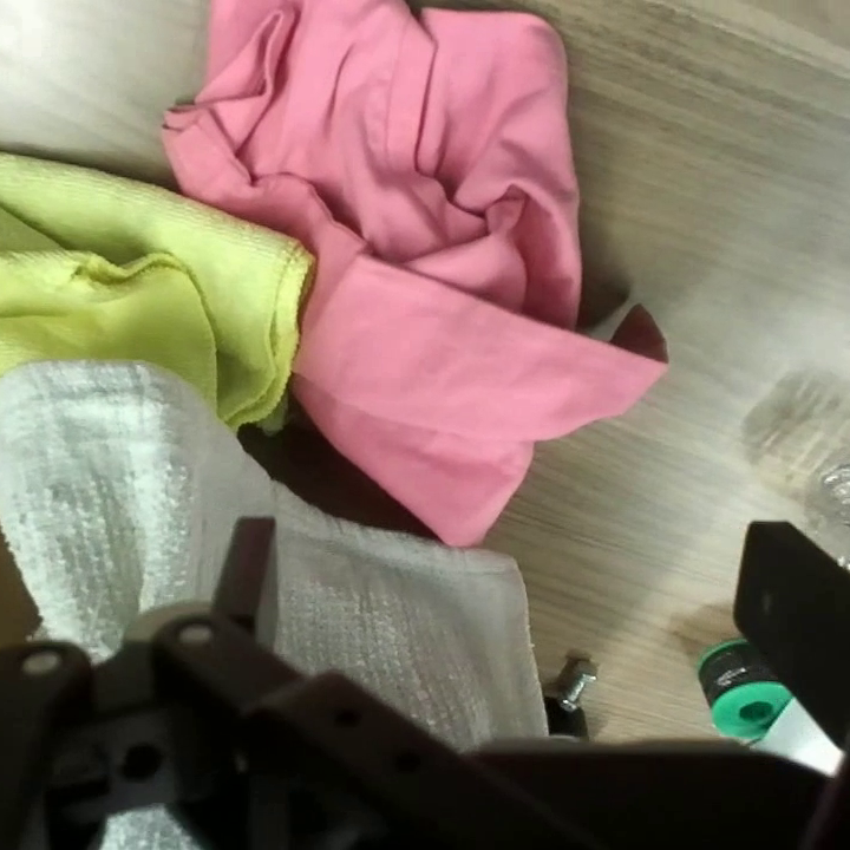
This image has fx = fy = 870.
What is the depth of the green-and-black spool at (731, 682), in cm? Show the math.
Real size ≈ 5.8 cm
Edges: (706, 650), (769, 731)
Size in the image = √((769 − 706)² + (731 − 650)²) = 103 px
Distance = focal length × real size / size in the image = 870 × 5.8 / 103 = 49.0 cm
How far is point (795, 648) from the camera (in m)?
0.141
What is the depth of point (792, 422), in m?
0.419
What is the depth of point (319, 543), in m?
0.339
